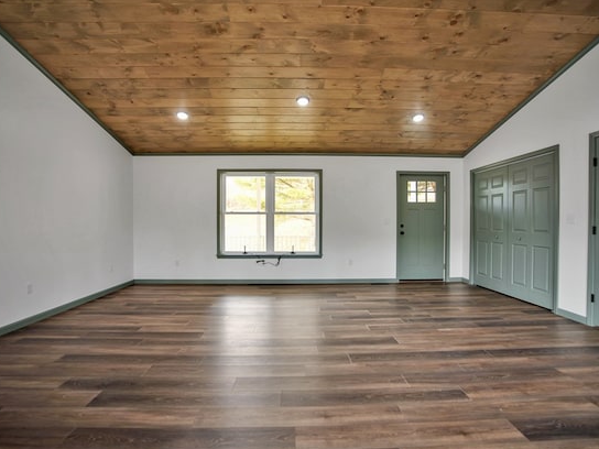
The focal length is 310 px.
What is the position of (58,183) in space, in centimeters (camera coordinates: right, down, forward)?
(-302, -52, 386)

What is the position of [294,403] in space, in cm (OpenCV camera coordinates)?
(-3, 112, 193)

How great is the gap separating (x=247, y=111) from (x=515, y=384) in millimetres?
4180

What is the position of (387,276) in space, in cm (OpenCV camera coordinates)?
(161, 96, 564)

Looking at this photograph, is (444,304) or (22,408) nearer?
(22,408)

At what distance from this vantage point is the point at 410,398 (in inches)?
77.4

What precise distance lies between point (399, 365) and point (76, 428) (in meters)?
2.14

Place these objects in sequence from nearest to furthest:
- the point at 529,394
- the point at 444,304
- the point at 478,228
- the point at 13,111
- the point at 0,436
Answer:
the point at 0,436
the point at 529,394
the point at 13,111
the point at 444,304
the point at 478,228

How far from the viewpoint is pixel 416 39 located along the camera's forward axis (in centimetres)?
321

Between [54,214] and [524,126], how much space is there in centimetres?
631

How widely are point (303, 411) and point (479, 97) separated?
4333mm

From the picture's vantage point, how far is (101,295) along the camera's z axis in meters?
4.65

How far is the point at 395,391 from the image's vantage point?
6.75 feet

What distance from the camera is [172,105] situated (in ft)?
13.9

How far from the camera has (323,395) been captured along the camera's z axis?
2.01 m

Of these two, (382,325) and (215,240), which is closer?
(382,325)

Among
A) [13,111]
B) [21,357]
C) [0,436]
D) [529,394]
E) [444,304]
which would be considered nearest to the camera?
[0,436]

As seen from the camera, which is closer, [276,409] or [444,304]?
[276,409]

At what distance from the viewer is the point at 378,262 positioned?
563 cm

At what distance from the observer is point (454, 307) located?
4084 mm

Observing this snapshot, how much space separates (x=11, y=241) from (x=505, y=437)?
4476 mm

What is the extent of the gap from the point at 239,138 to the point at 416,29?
3.01 meters

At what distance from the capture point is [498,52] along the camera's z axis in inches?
133
